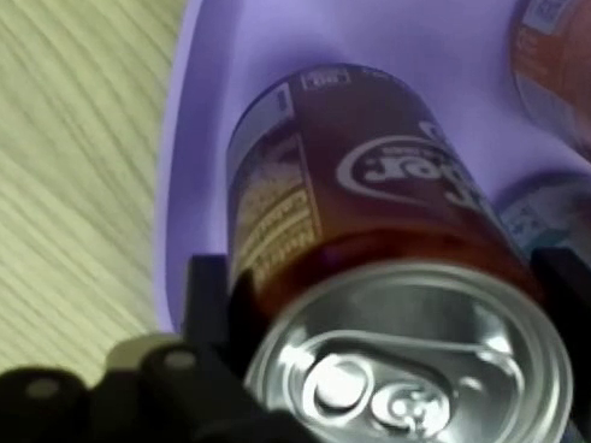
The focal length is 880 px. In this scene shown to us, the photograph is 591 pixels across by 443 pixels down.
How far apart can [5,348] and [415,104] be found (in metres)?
0.158

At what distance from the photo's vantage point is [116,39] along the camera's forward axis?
0.804 ft

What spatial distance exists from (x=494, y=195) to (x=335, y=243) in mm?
137

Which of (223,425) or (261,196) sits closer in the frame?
(223,425)

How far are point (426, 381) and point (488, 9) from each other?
0.452 feet

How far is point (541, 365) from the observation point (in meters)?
0.144

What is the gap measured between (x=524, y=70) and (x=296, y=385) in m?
0.131

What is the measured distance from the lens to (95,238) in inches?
10.53

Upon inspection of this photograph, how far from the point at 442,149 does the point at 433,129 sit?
0.013 meters

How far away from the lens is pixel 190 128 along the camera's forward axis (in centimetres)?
23.9

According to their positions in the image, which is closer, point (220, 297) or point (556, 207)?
point (220, 297)

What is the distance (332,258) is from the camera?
0.469 ft

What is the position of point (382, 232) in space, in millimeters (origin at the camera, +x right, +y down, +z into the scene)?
(14, 2, 144)

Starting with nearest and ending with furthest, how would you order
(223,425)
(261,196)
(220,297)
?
1. (223,425)
2. (220,297)
3. (261,196)

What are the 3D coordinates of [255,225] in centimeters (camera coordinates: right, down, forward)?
(-0.8, 0.1, 16.8)

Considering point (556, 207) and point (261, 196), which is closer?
point (261, 196)

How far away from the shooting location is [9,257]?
26.7 centimetres

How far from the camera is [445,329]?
0.468 ft

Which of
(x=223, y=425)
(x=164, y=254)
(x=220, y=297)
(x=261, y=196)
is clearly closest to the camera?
(x=223, y=425)

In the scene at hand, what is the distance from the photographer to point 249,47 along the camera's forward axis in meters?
0.248

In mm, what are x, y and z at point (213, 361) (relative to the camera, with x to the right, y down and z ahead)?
(-12, 19, 122)

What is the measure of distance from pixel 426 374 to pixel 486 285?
0.018 metres

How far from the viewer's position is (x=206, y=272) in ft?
0.525
